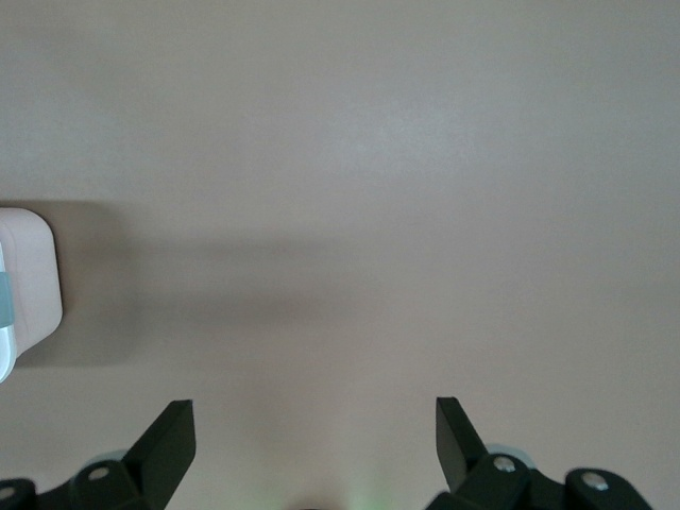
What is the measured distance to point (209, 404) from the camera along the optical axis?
2.153ft

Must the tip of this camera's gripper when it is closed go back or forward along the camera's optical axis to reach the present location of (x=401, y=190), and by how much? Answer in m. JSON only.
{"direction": "forward", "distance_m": 0.432}

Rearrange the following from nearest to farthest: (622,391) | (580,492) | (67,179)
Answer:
(580,492) < (67,179) < (622,391)

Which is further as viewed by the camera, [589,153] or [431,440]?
[431,440]

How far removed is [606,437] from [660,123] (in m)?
0.496

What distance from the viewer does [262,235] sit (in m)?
0.607

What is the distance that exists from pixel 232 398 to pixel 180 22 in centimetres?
55.6

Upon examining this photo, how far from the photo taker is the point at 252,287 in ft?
2.040

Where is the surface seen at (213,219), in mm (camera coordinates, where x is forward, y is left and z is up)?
(603, 190, 55)

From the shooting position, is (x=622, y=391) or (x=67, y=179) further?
(x=622, y=391)

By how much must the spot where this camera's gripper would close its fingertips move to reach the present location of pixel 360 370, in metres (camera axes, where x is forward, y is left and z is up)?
(0.484, -0.039, -0.119)

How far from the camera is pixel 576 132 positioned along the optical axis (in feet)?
1.907

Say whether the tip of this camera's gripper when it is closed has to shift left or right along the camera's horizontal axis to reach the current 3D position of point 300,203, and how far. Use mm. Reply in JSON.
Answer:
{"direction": "left", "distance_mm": 51}

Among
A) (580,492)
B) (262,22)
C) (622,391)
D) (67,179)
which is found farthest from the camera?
(622,391)

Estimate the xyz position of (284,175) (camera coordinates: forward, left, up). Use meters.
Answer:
(0.592, 0.084, 0.116)

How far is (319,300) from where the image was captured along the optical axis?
62.6 centimetres

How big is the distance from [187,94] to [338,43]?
0.221m

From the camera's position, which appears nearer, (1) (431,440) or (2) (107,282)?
(2) (107,282)

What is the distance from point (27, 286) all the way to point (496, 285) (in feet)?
2.126

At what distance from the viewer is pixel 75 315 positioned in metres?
0.628

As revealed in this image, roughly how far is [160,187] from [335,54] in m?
0.311

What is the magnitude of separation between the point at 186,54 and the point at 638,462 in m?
0.948

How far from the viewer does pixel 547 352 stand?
0.643 m

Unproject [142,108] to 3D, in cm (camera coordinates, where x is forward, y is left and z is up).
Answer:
(57.3, 28.0, 20.8)

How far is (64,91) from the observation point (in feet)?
1.864

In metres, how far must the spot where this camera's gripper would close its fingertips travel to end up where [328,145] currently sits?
0.473

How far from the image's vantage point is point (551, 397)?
658mm
